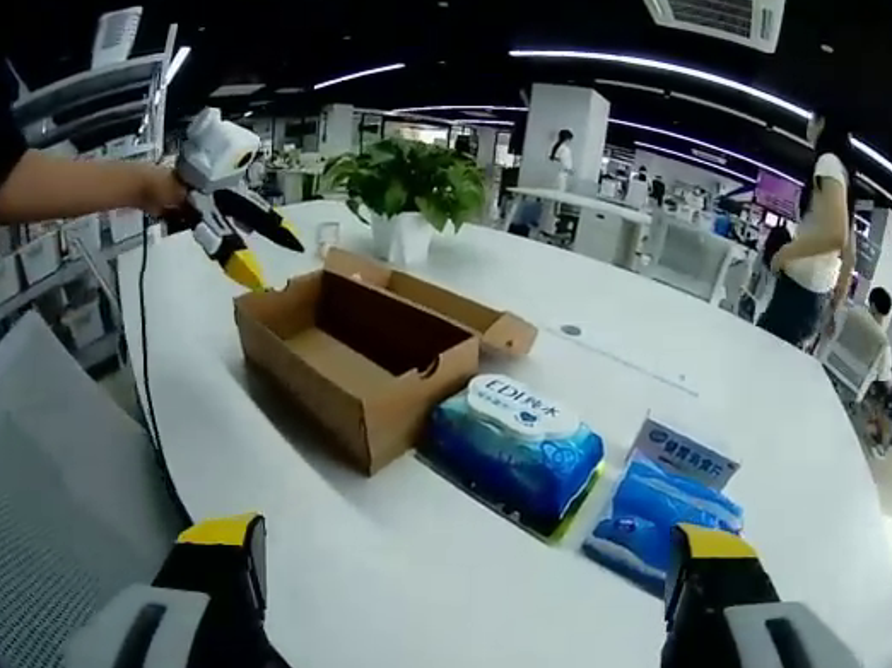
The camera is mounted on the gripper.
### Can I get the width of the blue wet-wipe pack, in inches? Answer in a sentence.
The blue wet-wipe pack has a width of 5.5 inches.

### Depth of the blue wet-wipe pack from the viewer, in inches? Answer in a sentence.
Measured from the camera, the blue wet-wipe pack is 11.1 inches away.

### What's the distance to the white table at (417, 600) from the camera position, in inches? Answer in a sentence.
From the viewpoint of this photo, the white table is 8.5 inches away.

